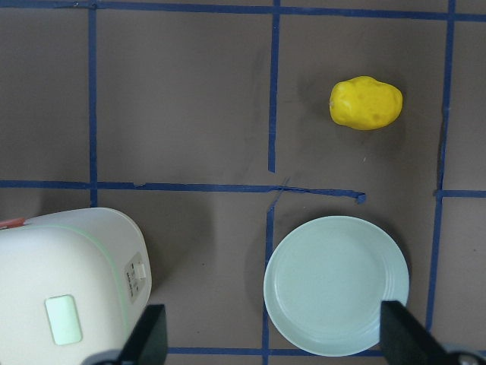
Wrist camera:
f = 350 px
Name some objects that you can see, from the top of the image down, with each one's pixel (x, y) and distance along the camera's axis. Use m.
1. yellow object: [360, 103]; 0.427 m
2. white plate: [326, 284]; 0.500 m
3. white toaster: [76, 284]; 0.313 m

